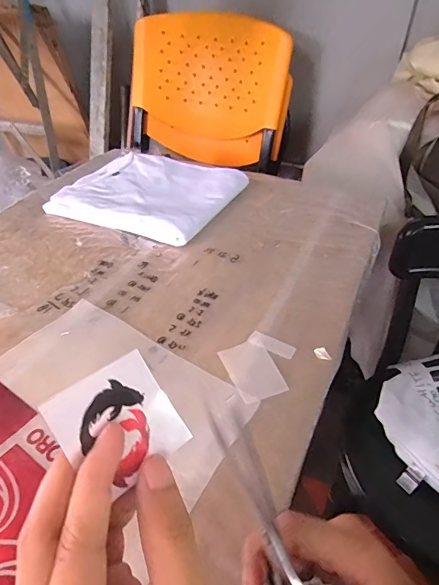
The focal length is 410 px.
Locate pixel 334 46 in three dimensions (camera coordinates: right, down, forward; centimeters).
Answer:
(33.2, -71.1, 117.3)

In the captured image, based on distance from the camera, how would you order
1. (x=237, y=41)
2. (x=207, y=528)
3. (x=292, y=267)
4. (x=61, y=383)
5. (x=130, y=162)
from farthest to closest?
(x=237, y=41) > (x=130, y=162) > (x=292, y=267) > (x=61, y=383) > (x=207, y=528)

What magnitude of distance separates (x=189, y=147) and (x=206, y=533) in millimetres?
1184

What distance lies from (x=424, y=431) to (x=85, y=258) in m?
0.61

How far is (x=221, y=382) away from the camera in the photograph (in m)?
0.39

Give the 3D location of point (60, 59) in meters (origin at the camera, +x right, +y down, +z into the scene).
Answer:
(-0.483, -0.708, 1.234)

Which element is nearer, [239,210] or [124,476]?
[124,476]

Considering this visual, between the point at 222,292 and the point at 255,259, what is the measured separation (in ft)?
0.27

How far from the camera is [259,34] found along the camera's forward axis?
1.08 meters

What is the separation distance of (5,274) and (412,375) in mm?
693

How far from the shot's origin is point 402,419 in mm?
708

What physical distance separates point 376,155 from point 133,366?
2.611 feet

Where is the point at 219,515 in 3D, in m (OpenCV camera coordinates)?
(0.000, 0.166, 0.303)

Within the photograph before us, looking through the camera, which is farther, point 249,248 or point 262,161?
point 262,161

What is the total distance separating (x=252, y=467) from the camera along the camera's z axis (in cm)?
32.9

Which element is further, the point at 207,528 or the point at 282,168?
the point at 282,168

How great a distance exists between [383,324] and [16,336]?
2.215 ft

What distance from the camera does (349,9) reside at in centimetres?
110.0

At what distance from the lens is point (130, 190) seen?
26.09 inches

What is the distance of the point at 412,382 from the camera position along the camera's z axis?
0.74 m

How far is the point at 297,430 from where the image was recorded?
13.88 inches

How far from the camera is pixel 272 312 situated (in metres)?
0.47

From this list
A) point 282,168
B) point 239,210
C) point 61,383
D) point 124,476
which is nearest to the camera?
point 124,476
